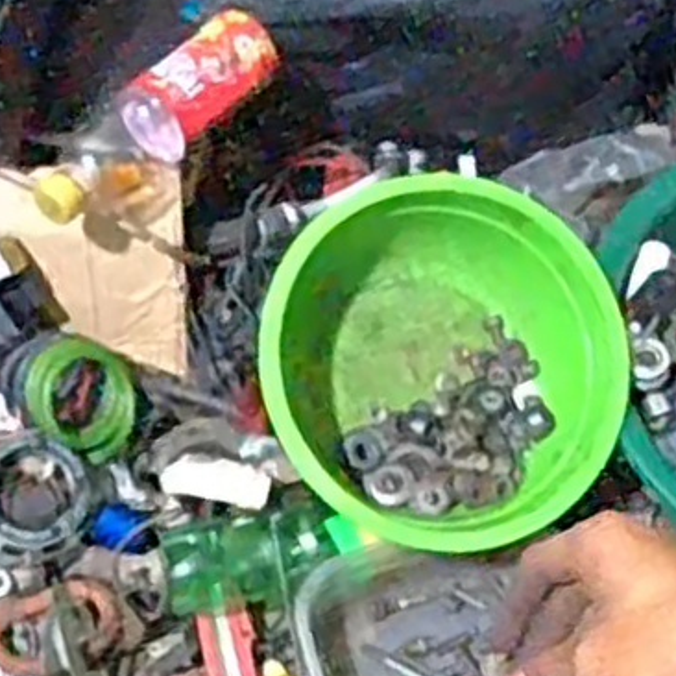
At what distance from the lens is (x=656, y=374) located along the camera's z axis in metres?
0.76

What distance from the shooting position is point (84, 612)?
73.6cm

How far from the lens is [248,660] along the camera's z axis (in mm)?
755

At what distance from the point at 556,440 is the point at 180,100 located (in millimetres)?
319

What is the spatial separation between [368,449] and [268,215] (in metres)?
0.20

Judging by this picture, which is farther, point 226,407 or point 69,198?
point 226,407

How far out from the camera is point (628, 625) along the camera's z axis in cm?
46.4

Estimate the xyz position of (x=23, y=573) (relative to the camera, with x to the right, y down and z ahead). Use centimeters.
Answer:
(-19.4, 14.5, 74.7)

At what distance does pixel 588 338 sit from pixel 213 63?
296 millimetres

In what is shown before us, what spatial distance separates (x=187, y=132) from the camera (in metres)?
0.76

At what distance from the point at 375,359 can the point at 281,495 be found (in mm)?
109

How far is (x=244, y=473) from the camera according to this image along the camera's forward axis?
755 mm

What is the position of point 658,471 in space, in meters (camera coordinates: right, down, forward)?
(0.195, 0.081, 0.728)

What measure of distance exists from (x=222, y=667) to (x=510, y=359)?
0.27 metres

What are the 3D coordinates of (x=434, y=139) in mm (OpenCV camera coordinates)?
(74, -152, 918)

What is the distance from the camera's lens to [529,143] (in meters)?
0.92

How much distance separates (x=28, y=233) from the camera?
2.575 ft

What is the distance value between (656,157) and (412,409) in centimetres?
30.8

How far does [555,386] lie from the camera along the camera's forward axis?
77.9 centimetres

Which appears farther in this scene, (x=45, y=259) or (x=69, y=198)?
(x=45, y=259)
